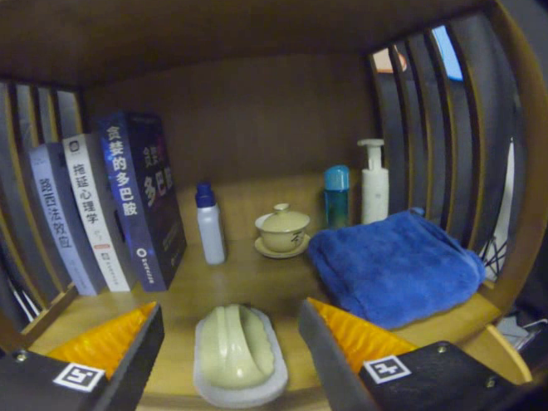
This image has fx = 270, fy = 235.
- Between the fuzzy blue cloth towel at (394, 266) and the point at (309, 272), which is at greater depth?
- The farther one is the point at (309, 272).
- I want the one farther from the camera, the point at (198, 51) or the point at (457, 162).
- My answer is the point at (198, 51).
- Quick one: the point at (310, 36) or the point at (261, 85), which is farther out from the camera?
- It's the point at (261, 85).
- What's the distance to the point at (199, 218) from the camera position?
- 37.5 centimeters, roughly.
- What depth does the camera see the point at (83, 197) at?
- It's about 27.2 centimeters away.
